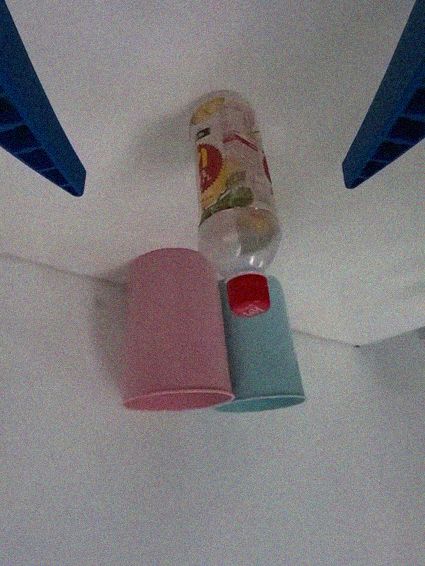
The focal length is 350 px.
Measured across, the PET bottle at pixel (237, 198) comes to 6 cm.
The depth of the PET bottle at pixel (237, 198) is 26 cm.
